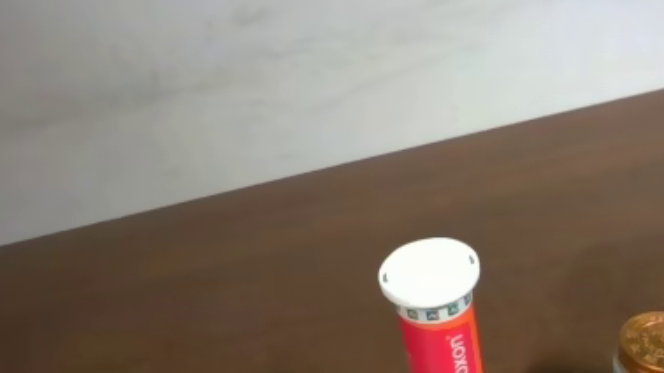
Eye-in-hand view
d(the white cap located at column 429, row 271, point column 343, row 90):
17.2 inches
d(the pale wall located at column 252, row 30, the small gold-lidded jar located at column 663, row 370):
18.3 inches
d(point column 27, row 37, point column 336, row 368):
17.3 inches
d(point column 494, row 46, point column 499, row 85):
1.6 inches
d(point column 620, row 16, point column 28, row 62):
23.1 inches
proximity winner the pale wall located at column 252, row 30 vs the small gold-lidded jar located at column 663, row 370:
the small gold-lidded jar
